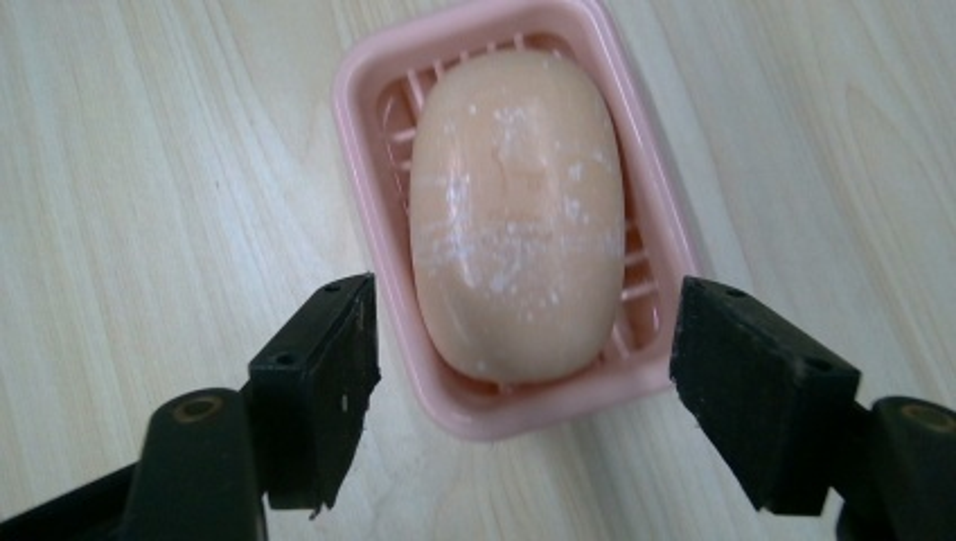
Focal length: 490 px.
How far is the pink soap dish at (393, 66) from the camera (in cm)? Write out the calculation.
Actual size ~ 8.5 cm
Opposite edges: (372, 254), (663, 167)
Apparent size = sqrt((663 - 372)**2 + (254 - 167)**2) = 304 px
Depth = focal length * actual size / apparent size = 490 * 8.5 / 304 = 13.7 cm
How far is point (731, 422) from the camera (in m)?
0.08
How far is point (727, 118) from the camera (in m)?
0.17
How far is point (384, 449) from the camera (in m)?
0.17
